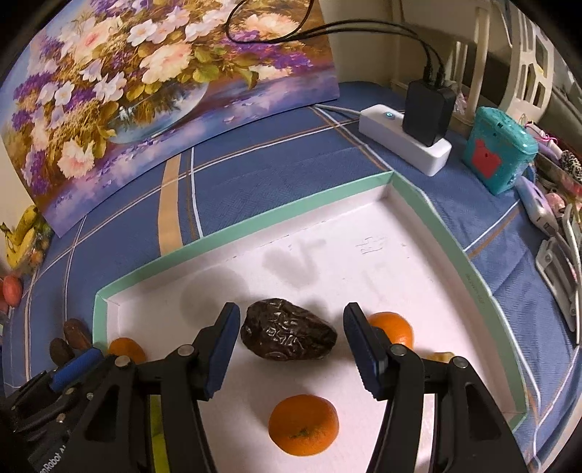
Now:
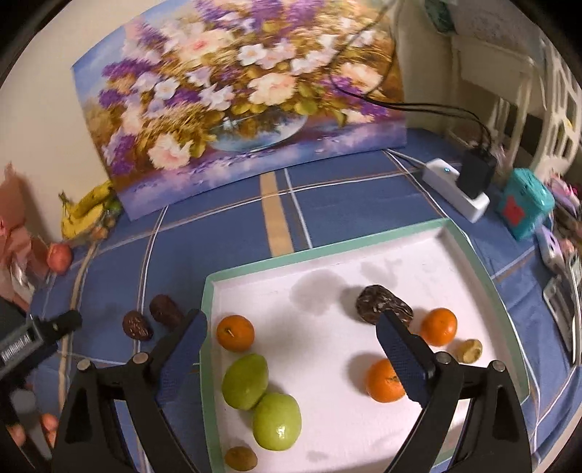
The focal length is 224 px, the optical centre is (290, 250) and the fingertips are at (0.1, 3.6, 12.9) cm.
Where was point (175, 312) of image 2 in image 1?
[82, 337]
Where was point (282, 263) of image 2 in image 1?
[167, 265]
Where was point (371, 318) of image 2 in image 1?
[261, 353]
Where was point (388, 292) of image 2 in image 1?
[289, 307]
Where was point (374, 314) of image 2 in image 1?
[262, 348]
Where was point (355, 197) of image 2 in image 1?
[267, 164]
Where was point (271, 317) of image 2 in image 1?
[162, 335]
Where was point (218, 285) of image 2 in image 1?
[112, 300]
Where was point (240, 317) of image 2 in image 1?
[126, 339]
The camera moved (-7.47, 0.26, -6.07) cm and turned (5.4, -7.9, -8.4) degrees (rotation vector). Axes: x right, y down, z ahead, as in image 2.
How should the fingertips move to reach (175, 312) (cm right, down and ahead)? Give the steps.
In image 1: (82, 337)
Lens distortion: too large to triangulate
Depth ≈ 22.2 cm
Right of the camera ≈ -12.9 cm
Down from the camera ≈ 7.0 cm
Offset = (right, down, depth) - fingertips = (-12.9, 7.0, 22.2) - (0.1, 3.6, 12.9) = (-13.0, 3.4, 9.3) cm
Between the fingers? no
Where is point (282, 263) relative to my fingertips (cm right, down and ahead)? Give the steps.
In image 1: (167, 265)
Lens distortion: too large to triangulate
Depth ≈ 23.3 cm
Right of the camera = (x - centre x) × depth / focal length = (282 - 290) × 23.3 / 224 = -0.8 cm
Down from the camera = (y - centre y) × depth / focal length = (263 - 250) × 23.3 / 224 = 1.4 cm
Offset = (right, down, depth) - fingertips = (-0.8, 1.4, 23.3) - (0.1, 3.6, 12.9) = (-0.9, -2.2, 10.4) cm
Between the fingers? no
